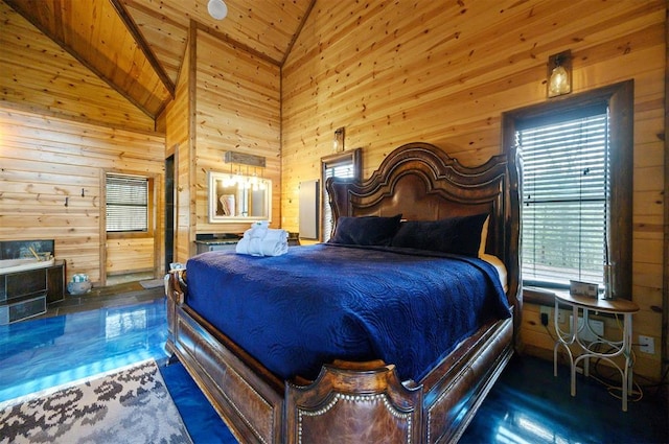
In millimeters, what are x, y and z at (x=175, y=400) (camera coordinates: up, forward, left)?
(-1155, 1794, 1030)

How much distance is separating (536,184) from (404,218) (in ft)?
3.99

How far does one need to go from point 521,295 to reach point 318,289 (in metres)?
1.99

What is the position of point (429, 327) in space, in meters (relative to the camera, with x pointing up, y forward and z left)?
(-0.47, 1.24, -0.42)

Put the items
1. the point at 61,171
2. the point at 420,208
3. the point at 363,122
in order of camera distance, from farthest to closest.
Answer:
the point at 61,171, the point at 363,122, the point at 420,208

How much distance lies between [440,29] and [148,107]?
5.42 meters

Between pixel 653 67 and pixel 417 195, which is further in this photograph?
pixel 417 195

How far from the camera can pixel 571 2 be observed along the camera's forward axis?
7.06 ft

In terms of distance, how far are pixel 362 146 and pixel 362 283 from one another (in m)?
2.89

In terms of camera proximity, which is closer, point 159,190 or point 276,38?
point 276,38

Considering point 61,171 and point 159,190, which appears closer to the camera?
point 61,171

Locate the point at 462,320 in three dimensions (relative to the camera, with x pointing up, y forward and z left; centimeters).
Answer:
(-53, 150, -69)

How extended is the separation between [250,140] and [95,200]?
9.53 feet

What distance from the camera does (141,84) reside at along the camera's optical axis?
4.88 meters

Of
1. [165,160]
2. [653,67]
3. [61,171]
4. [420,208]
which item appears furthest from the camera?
[165,160]

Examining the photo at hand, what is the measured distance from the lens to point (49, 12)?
164 inches

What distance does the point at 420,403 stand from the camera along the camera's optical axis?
41.3 inches

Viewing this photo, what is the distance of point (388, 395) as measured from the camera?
3.05ft

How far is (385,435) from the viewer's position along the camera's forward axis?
93cm

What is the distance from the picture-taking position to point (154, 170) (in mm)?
5422

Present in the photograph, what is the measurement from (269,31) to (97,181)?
3.90 metres

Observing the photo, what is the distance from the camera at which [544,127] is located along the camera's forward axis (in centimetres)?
237

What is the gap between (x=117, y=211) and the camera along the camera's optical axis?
5.29 meters
